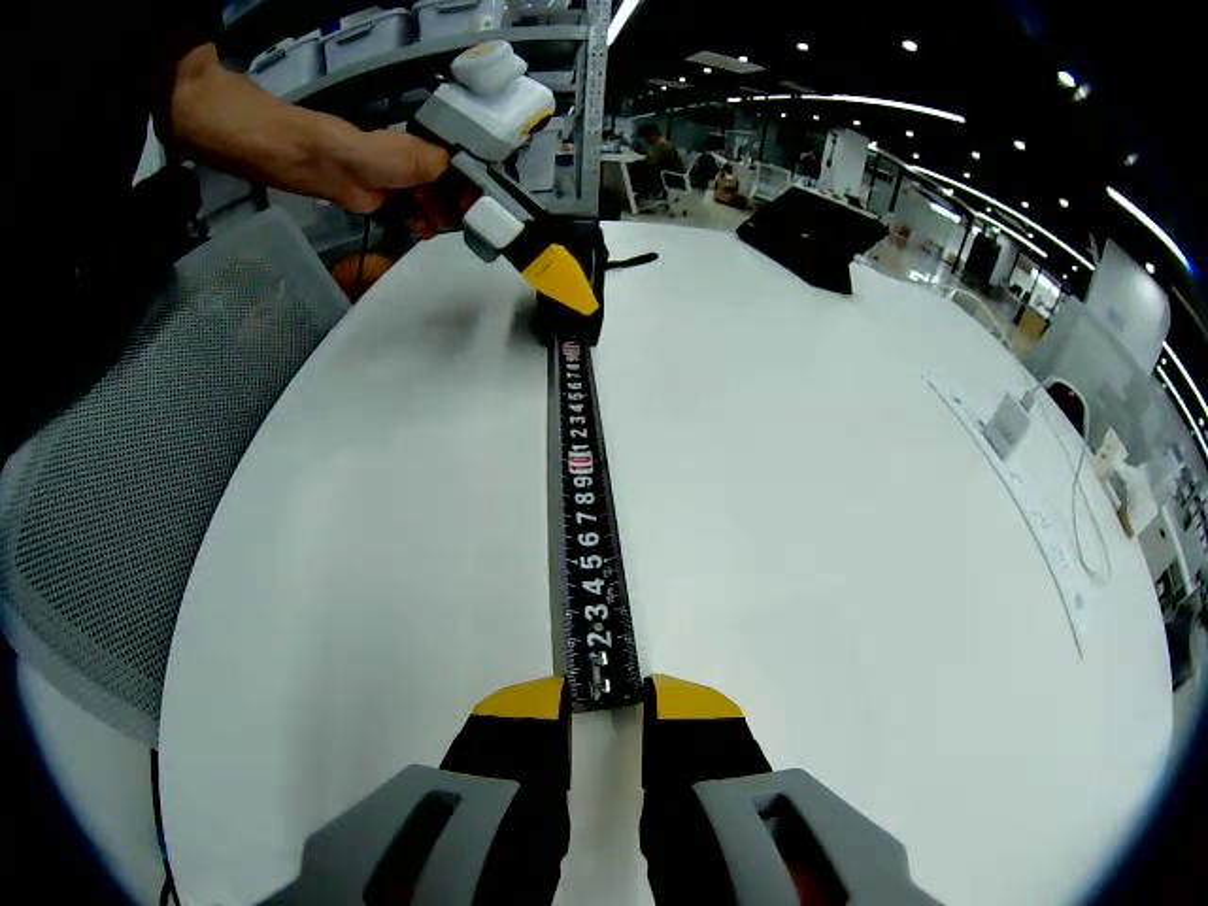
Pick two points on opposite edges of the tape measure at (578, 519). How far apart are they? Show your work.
Real size ≈ 2.5 cm
Edges: (553, 524), (614, 514)
Size in pixels = √((614 - 553)² + (524 - 514)²) = 62 px
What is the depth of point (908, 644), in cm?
13.7
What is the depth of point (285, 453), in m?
0.188
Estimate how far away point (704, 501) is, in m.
0.185
